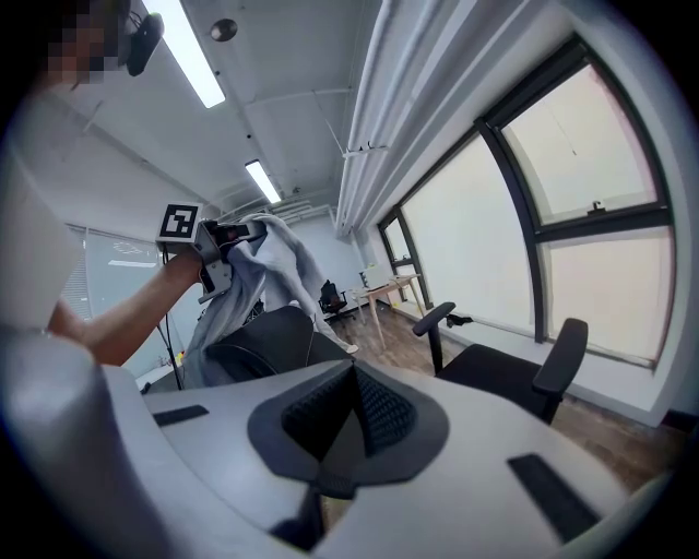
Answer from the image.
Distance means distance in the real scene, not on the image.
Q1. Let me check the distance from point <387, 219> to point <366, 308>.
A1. 2.15 meters

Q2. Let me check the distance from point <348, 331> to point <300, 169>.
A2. 3.21 meters

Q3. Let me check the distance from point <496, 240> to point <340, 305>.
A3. 2.93 meters

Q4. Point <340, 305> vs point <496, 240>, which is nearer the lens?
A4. point <496, 240>

